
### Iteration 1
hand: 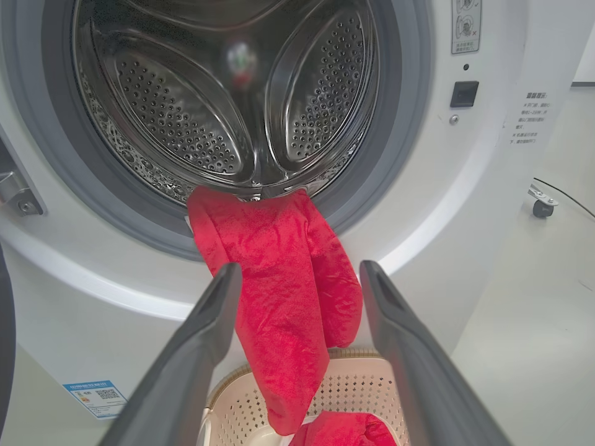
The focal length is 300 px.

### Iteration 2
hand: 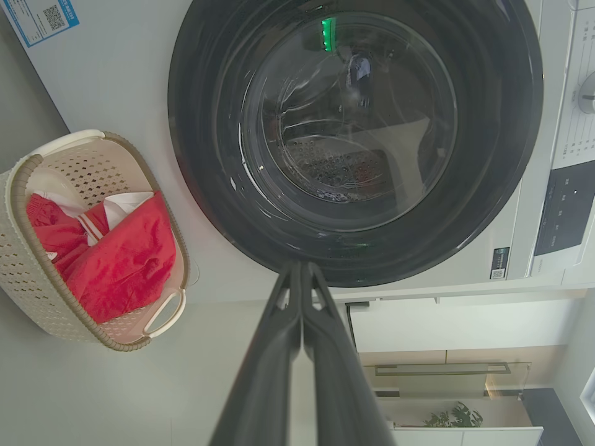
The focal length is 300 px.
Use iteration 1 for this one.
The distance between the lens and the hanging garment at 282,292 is 30.1cm.
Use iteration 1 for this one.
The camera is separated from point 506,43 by 23.6cm.
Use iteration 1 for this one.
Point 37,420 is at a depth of 43.7cm.
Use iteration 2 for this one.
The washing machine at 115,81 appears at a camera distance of 39.3cm.
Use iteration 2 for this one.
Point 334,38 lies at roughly 38.9cm from the camera.
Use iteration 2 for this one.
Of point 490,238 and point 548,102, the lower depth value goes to point 548,102.
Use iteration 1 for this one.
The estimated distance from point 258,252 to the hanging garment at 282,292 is 4.6cm.
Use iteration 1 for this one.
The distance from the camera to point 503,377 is 49.9cm.
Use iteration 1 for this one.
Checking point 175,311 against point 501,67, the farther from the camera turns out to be point 175,311.
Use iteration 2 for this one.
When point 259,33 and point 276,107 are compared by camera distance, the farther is point 276,107.
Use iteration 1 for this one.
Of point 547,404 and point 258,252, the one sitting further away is point 547,404.
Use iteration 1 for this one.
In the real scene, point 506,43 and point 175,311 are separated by 39.0cm, point to point.
